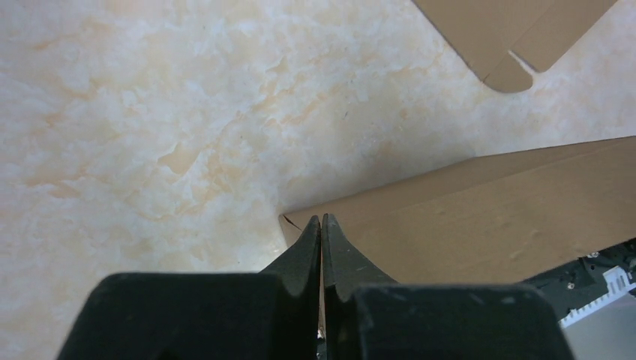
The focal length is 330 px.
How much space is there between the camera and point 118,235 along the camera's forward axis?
0.329 metres

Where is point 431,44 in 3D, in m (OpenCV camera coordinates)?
(0.134, -0.168, 0.400)

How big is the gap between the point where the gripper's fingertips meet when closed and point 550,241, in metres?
0.140

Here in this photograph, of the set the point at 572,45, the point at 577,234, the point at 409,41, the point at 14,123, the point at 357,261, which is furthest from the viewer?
the point at 572,45

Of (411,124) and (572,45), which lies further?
(572,45)

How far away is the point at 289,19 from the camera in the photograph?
0.365m

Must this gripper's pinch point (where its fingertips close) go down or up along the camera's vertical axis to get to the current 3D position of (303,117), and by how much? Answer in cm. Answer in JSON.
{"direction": "up", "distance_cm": 9.0}

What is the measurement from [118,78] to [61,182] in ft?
0.390

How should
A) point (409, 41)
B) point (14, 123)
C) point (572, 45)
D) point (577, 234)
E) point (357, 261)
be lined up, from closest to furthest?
point (357, 261) < point (577, 234) < point (14, 123) < point (409, 41) < point (572, 45)

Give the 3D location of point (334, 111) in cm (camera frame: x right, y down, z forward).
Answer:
(1.2, -7.9, 37.5)

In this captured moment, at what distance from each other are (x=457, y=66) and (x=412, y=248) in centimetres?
31.2

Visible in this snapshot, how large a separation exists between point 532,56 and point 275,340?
514mm

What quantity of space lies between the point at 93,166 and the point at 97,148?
0.77 inches

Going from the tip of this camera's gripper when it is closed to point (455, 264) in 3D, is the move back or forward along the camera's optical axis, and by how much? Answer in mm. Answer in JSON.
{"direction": "forward", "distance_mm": 29}

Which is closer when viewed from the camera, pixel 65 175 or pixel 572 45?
pixel 65 175

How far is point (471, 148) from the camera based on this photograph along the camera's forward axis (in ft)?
1.343

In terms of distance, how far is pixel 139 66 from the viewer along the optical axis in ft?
1.095

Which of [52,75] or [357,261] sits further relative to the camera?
[52,75]

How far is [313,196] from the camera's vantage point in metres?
0.370

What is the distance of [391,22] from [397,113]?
11.1 centimetres

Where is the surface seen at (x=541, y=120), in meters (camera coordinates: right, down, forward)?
(0.294, -0.080, 0.431)

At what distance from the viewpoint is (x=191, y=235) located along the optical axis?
0.343 m

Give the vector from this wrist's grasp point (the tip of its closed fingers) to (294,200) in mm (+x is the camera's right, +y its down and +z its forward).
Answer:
(-33, 4, 216)

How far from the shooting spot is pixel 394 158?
1.278 feet

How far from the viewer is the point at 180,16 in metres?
0.342

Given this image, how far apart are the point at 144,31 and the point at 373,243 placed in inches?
12.77

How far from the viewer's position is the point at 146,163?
334 millimetres
